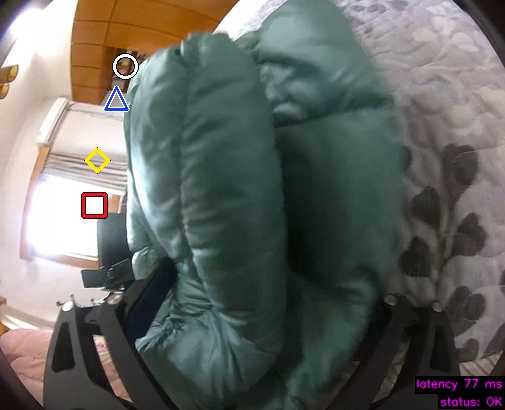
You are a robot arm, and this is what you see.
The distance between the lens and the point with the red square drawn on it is 2.15 metres.
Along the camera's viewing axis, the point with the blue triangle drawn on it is 2.31 metres out.
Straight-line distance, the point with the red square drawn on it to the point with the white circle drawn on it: 2.17 metres.
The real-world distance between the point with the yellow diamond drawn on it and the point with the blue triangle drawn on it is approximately 1.19 metres.
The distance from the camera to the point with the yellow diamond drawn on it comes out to 2.08 metres.
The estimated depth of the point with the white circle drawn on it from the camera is 1.89 metres.
